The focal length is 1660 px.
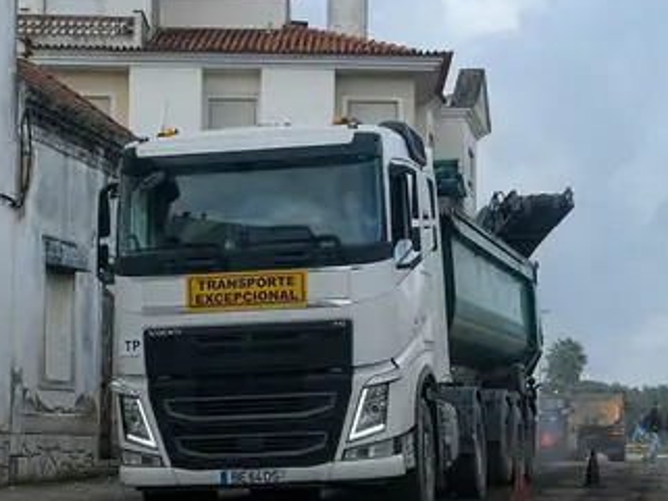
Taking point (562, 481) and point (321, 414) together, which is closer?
point (321, 414)

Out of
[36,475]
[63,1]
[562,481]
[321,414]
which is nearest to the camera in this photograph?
[321,414]

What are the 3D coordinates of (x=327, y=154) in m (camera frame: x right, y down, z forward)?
(-0.05, -0.83, 14.58)

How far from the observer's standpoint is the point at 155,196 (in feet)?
48.5

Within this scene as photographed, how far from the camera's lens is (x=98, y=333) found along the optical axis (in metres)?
23.9

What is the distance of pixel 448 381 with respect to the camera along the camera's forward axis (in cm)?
1694

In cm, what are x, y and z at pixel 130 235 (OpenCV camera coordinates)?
(-180, -13, 1474)

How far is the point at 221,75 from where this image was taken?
1768 inches

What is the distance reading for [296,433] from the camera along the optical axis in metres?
14.3

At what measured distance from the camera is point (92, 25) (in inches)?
1771

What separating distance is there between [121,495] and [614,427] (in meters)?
42.0

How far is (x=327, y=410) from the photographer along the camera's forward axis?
14.2 metres

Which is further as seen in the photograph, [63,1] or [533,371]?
[63,1]

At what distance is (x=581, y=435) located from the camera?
190 feet

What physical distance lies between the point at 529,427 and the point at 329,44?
73.8ft

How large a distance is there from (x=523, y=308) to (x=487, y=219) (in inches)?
66.2

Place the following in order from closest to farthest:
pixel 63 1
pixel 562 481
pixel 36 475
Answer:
pixel 36 475, pixel 562 481, pixel 63 1

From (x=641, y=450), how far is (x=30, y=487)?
49276 mm

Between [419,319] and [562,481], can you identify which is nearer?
[419,319]

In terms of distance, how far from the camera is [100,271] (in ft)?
48.8

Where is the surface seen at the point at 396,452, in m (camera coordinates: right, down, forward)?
(0.55, 1.77, 14.46)

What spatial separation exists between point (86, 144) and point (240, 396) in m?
10.2

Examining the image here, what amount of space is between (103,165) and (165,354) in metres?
10.4
